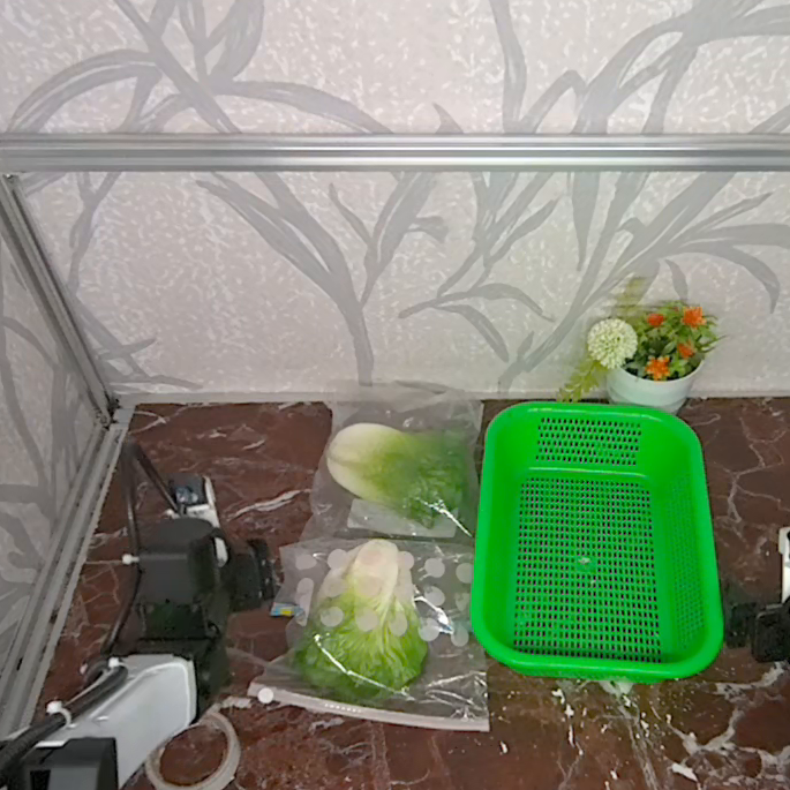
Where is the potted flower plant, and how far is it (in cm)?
(644, 358), 110.5 cm
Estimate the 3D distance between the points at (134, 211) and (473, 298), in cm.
43.6
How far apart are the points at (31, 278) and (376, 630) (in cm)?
62.7
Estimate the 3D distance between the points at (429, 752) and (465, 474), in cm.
36.6
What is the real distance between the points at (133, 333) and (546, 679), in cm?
73.7
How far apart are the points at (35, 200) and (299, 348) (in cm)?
36.8
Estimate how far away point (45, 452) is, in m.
1.14
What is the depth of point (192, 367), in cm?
122.9
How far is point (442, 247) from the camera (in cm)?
108.5
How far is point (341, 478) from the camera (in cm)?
108.8
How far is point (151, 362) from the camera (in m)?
1.23
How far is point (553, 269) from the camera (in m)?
1.11
